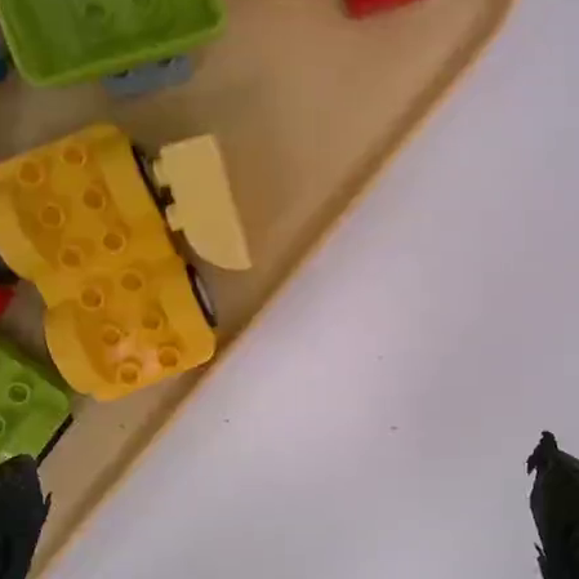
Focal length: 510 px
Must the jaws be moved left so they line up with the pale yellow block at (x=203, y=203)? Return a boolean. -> True
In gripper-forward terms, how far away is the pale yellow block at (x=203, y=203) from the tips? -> The pale yellow block at (x=203, y=203) is 103 millimeters ahead.
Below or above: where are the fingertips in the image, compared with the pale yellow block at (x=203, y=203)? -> The fingertips appear below the pale yellow block at (x=203, y=203) in the image.
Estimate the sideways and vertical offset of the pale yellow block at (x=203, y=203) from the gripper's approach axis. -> To line the gripper up with the pale yellow block at (x=203, y=203) in its own frame, it should move 29 millimeters to the left and 25 millimeters up.
